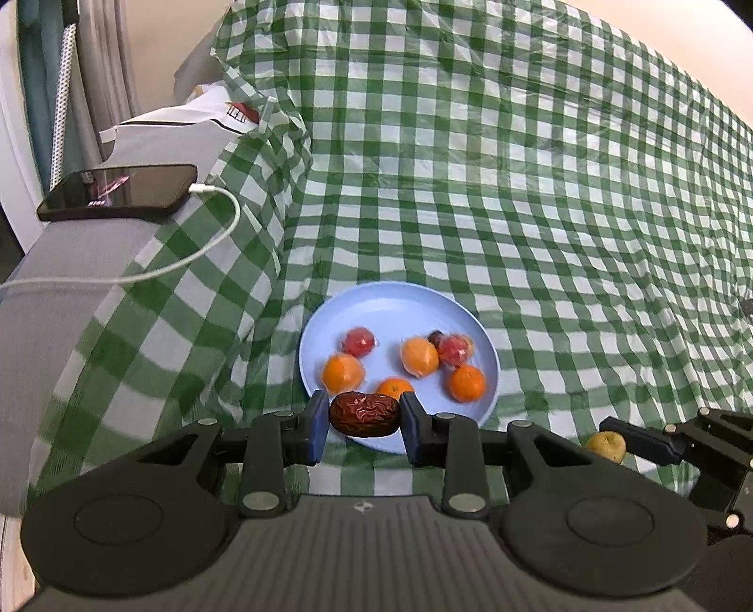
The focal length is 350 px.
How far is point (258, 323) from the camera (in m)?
0.359
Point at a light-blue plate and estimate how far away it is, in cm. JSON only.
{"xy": [400, 311], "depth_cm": 39.2}
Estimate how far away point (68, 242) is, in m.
0.204
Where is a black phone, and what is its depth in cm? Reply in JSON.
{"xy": [118, 191], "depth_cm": 24.1}
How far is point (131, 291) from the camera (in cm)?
20.3
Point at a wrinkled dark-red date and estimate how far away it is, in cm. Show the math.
Pixel: (365, 414)
Endpoints: (364, 393), (364, 438)
Size in pixels = 438 - 393 = 45 px
Physical size ≈ 1.8 cm
Distance = focal length · physical size / size in pixels = 350 · 1.8 / 45 = 14.0 cm
